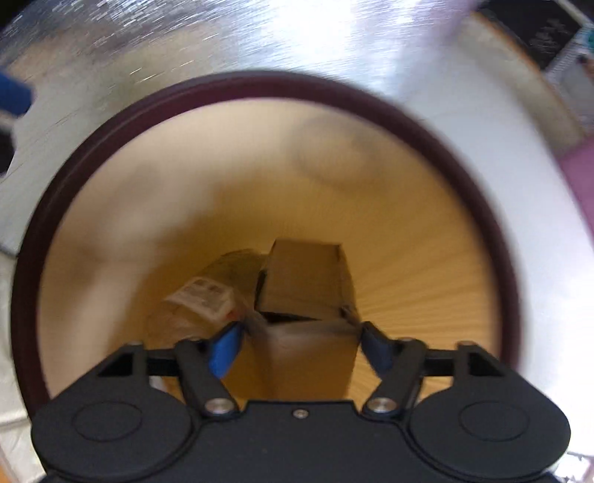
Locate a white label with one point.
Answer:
(202, 295)

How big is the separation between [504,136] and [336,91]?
122.4 cm

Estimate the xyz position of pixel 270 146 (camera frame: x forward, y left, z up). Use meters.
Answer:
(0.165, 0.021, 0.070)

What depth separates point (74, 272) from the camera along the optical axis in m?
0.124

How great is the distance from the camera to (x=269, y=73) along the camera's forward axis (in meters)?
0.122

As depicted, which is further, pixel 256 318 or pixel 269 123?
pixel 269 123

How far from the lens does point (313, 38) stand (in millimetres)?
194

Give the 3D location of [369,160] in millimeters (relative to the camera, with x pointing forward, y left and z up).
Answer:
(152, -39, 56)

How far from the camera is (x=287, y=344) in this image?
11.1 centimetres

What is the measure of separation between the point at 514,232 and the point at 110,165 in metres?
1.047

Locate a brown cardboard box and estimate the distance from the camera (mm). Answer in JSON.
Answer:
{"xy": [306, 282], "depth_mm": 136}

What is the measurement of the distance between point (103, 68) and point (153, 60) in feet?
0.134

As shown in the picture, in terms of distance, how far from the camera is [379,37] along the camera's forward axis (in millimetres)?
217

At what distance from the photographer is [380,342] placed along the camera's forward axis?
101 millimetres

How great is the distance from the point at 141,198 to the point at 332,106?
0.426ft

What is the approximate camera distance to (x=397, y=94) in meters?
0.355

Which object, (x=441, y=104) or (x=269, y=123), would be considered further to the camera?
(x=441, y=104)

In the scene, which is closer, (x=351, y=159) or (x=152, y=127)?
(x=152, y=127)

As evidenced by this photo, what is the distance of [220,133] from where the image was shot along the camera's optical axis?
0.150 metres
